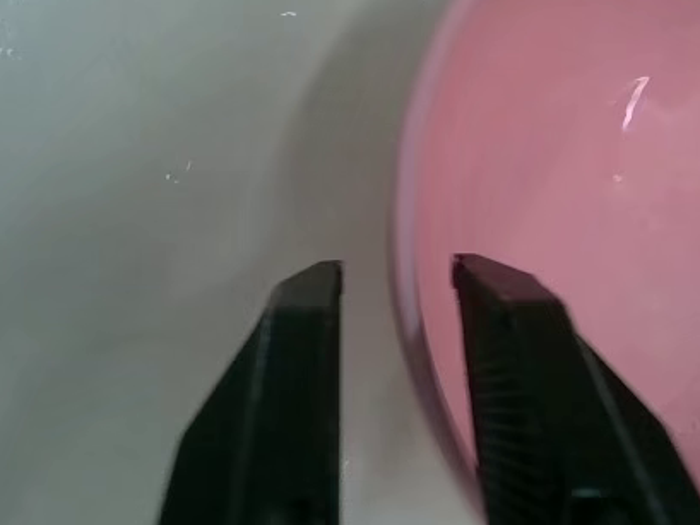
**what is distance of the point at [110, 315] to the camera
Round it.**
Roughly 14 centimeters.

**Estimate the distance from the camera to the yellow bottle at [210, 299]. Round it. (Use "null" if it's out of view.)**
null

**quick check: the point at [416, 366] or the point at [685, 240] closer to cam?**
The point at [416, 366].

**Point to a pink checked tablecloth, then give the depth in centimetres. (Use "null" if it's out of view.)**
null

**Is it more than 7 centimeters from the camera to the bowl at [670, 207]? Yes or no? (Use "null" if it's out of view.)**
Yes.

